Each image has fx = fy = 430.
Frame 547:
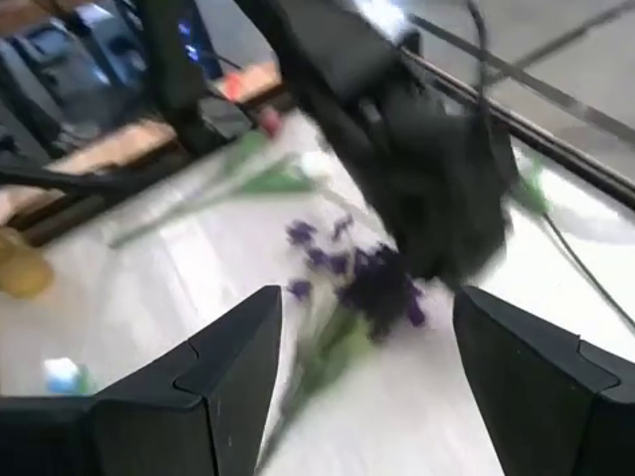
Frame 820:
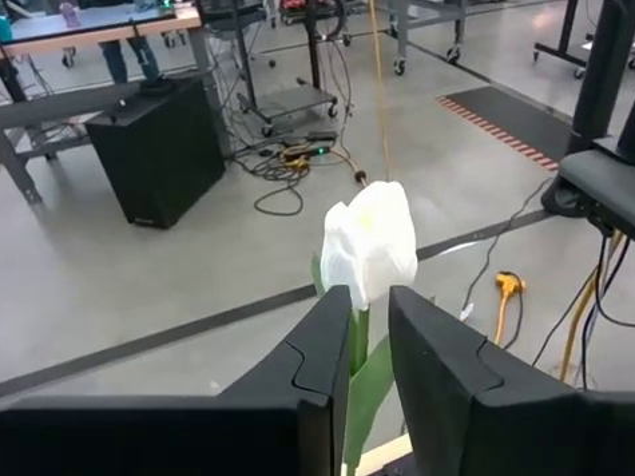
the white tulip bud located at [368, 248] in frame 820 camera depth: 13.7 cm
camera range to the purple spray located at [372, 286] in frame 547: 48.4 cm
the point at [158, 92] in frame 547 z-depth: 59.1 cm
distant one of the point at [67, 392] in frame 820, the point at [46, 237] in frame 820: the point at [46, 237] in frame 820
